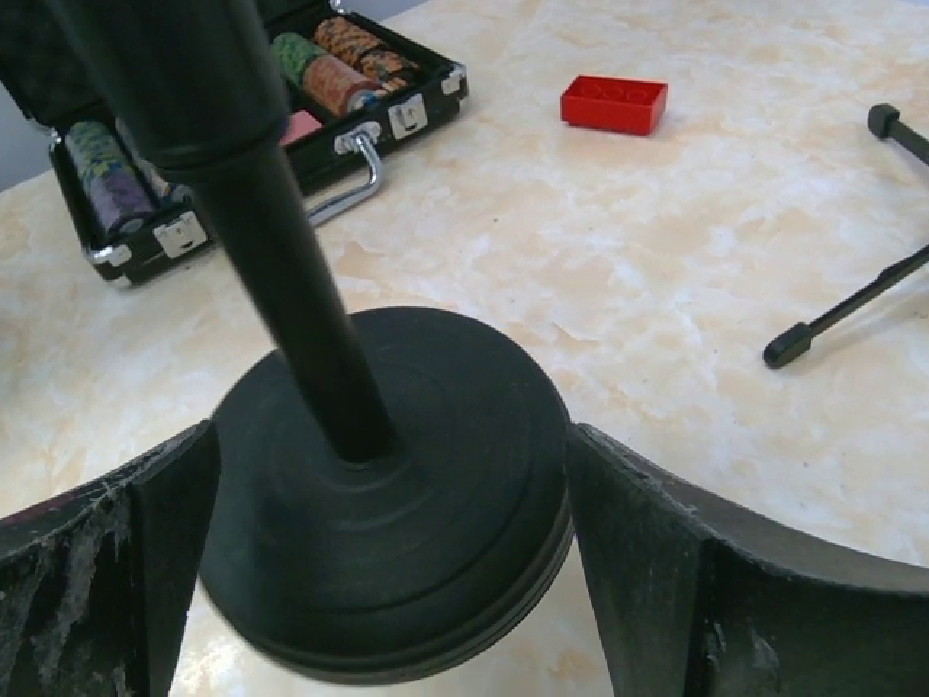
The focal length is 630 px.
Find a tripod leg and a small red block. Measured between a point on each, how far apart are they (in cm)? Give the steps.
Tripod leg: at (790, 344), depth ≈ 27.9 cm
Small red block: at (606, 102), depth ≈ 42.1 cm
Gap in the image plane ≈ 17.0 cm
Depth gap = 42.1 − 27.9 = 14.2 cm
Total distance = √(gap in the image plane² + depth gap²) = √(17.0² + 14.2²) = 22.2 cm
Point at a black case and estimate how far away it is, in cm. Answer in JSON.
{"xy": [148, 246], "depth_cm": 40.9}
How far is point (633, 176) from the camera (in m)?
0.399
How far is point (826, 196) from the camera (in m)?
0.352
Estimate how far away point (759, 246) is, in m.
0.339
